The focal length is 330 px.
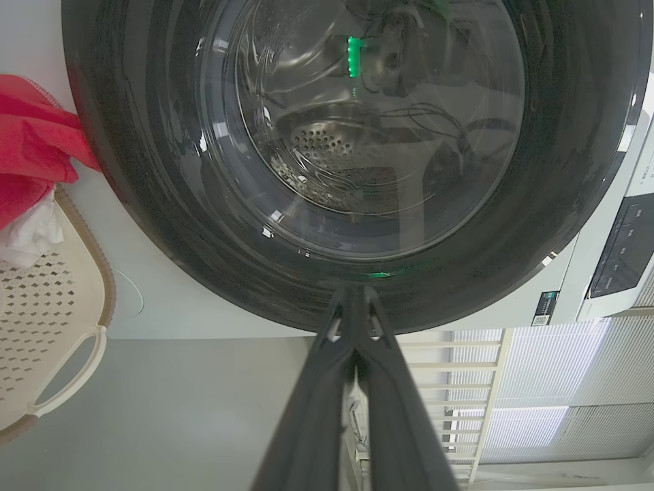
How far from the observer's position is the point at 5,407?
13.73 inches

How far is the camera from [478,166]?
35.0cm

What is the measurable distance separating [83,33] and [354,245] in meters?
0.319

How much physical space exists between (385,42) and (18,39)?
39.9cm

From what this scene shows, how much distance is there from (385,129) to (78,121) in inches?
12.05

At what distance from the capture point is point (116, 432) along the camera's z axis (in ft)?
2.033

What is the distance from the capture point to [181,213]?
0.383 meters

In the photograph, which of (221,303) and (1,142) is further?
(221,303)

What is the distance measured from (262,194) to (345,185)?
0.329 feet

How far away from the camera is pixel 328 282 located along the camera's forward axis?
0.427 m

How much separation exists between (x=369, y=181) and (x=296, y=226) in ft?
0.356

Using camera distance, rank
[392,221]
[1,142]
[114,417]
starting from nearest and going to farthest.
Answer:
[1,142]
[392,221]
[114,417]

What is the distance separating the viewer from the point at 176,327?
515 millimetres

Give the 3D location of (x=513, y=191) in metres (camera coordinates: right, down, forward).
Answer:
(0.200, -0.059, 0.336)

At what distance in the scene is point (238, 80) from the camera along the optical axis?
0.353m

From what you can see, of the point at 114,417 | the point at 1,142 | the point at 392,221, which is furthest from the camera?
the point at 114,417

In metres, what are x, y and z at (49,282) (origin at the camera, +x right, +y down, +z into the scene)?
(-0.360, 0.049, 0.457)

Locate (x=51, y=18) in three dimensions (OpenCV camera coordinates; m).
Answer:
(-0.286, -0.237, 0.365)

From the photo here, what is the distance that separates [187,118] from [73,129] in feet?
0.338

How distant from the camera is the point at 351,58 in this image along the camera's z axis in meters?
0.337

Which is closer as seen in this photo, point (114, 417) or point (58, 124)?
point (58, 124)

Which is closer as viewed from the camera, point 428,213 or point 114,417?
point 428,213

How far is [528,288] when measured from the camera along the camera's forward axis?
38.1cm
